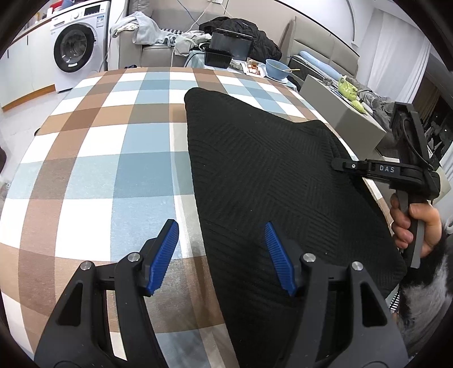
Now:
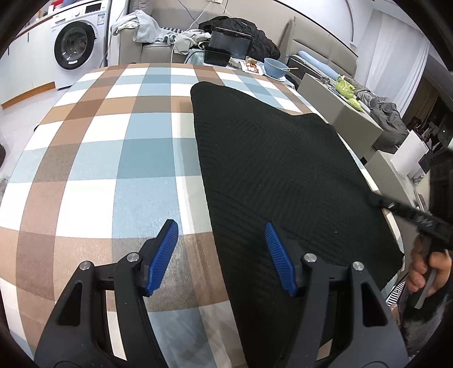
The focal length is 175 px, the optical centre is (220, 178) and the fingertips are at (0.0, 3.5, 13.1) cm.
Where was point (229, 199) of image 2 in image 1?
[219, 228]
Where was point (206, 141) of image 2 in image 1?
[197, 157]
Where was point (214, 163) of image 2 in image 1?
[205, 182]
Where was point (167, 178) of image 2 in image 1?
[165, 198]
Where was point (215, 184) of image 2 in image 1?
[205, 210]
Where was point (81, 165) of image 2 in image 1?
[78, 181]
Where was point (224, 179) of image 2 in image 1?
[215, 203]
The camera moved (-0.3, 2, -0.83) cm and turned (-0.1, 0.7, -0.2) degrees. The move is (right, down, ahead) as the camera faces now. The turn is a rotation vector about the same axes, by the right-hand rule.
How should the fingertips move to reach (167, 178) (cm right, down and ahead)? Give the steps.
In image 1: (165, 198)
Lens distortion: small
Without the rotation = (165, 198) rotated by (0.1, -0.7, 0.2) degrees = (163, 198)
Parallax in y = 198 − 178 = 20 px
Pixels from centre = 198 − 178 = 20 px
Depth = (focal length × move down − pixels from centre × move ahead) / parallax = (175 × 2 − 20 × (-0.83)) / 20 = (350 − (-16.6)) / 20 = 366.6 / 20 = 18.3 cm
Right of the camera = (x − centre x) × depth / focal length = (167 − 220) × 18.3 / 175 = -5.5 cm
Down from the camera = (y − centre y) × depth / focal length = (178 − 178) × 18.3 / 175 = 0.0 cm
From the fingertips = (right, down, depth) − fingertips = (-5.5, 0.0, 18.3) − (0.0, 3.5, 13.1) = (-5.5, -3.5, 5.2) cm
Would the fingertips close on that exact spot? no
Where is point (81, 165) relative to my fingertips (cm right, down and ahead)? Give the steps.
In image 1: (78, 181)
Lens distortion: too large to triangulate
Depth ≈ 16.9 cm
Right of the camera ≈ -17.4 cm
Down from the camera ≈ -1.7 cm
From the fingertips = (right, down, depth) − fingertips = (-17.4, -1.7, 16.9) − (0.0, 3.5, 13.1) = (-17.4, -5.2, 3.8) cm
Would the fingertips close on that exact spot? no
